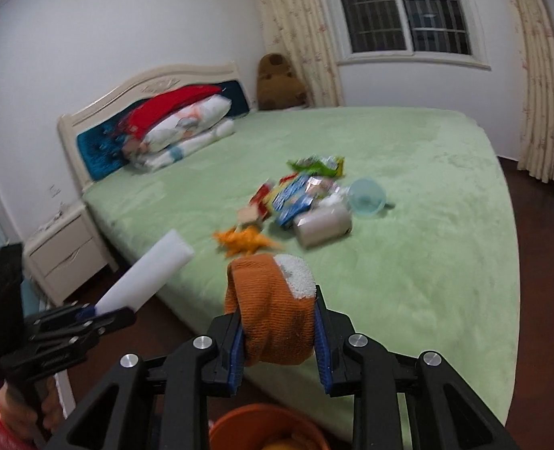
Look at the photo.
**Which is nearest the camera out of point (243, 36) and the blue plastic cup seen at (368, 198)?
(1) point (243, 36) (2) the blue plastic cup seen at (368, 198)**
(2) the blue plastic cup seen at (368, 198)

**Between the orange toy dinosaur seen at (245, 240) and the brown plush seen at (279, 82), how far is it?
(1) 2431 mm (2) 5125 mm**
(1) 2431 mm

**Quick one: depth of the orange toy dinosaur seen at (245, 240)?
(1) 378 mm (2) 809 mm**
(1) 378 mm

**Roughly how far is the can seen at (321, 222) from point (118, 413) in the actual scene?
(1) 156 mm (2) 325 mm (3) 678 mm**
(2) 325 mm

